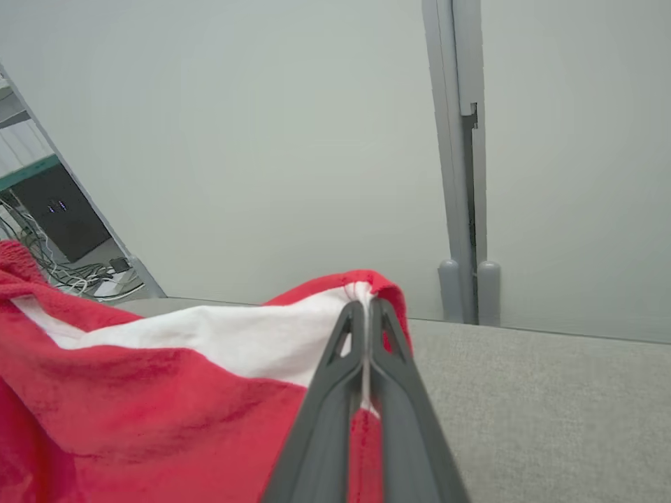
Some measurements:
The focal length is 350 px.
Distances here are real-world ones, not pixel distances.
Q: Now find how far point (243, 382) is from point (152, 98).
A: The Euclidean distance from point (152, 98) to point (243, 382) measures 775 millimeters.
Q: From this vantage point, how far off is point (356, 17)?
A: From the lens, point (356, 17) is about 494 millimeters away.
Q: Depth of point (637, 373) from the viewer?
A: Along the camera's viewing axis, point (637, 373) is 231 millimeters out.
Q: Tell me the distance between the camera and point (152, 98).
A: Point (152, 98) lies at roughly 737 millimeters from the camera.
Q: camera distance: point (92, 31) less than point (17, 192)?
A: Yes
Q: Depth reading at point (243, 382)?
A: The camera sees point (243, 382) at a depth of 136 millimeters.
